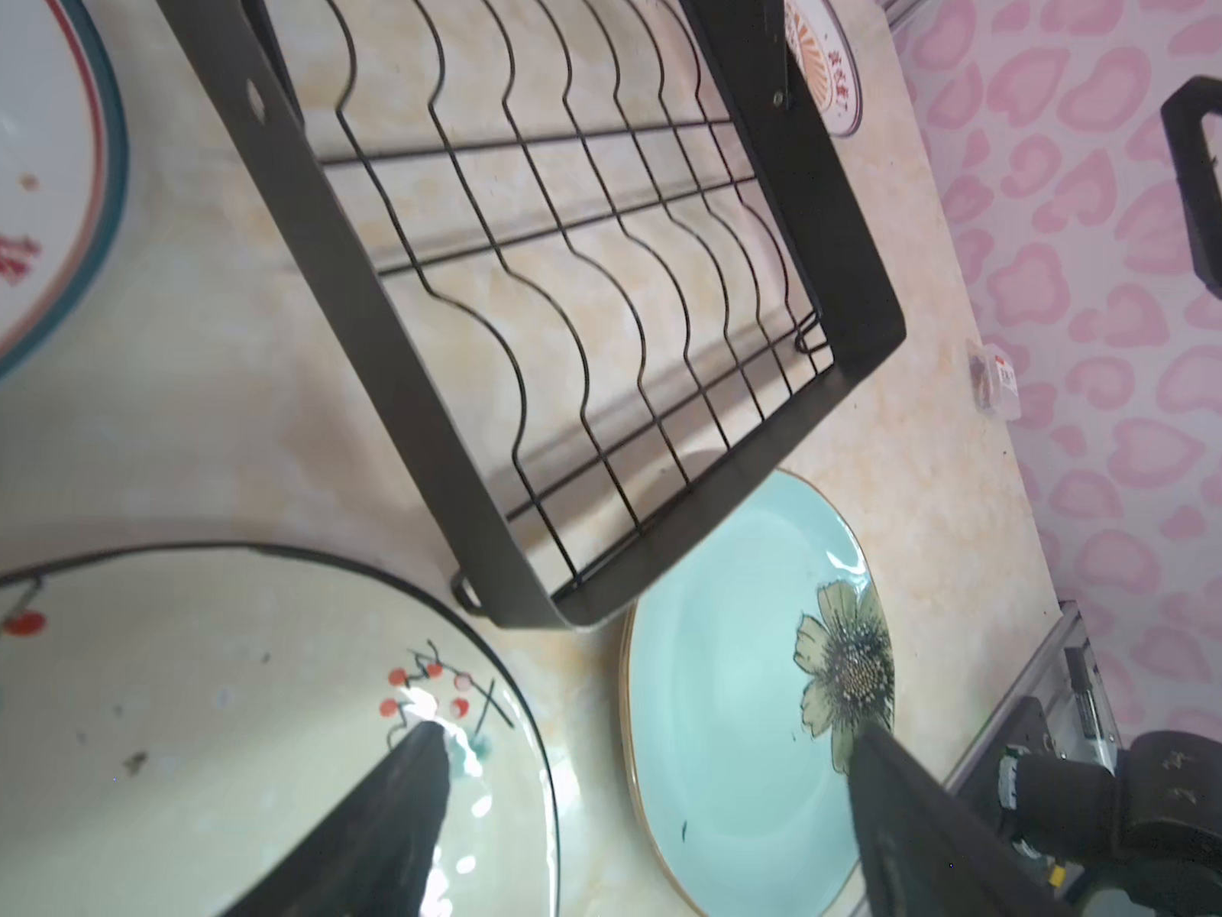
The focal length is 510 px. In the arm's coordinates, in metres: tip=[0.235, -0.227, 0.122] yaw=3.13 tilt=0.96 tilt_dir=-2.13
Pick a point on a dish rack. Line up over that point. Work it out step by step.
Dish rack: pixel (843, 238)
Going straight down, the gripper lands at: (457, 702)
Error right in the image ≈ 0.194 m
Error up in the image ≈ 0.236 m
Image right, in the arm's axes = (cos(yaw), sin(yaw)) = (cos(3.13), sin(3.13)) = (-1.000, 0.012)
Image up, in the arm's axes = (-sin(yaw), cos(yaw)) = (-0.012, -1.000)
Move = error right * image right + error up * image up = 0.194 * (-1.000, 0.012) + 0.236 * (-0.012, -1.000) = (-0.197, -0.234) m
Goal = tip + move = (0.235, -0.227) + (-0.197, -0.234) = (0.038, -0.461) m
Length of the move = sqrt((-0.197)^2 + (-0.234)^2) = 0.306 m
Lined up before moving (within 0.02 m)? 0.306 >= 0.02, so no
